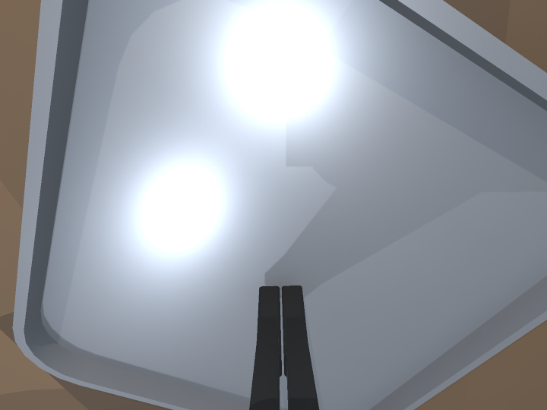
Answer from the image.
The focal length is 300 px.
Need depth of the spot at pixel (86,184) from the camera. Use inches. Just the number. 4.1
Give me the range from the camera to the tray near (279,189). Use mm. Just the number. 105
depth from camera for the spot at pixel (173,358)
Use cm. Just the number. 15.6
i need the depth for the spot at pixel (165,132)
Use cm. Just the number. 9.5
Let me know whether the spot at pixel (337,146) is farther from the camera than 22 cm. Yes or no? No.
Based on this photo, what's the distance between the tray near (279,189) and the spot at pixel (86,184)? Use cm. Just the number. 6.8
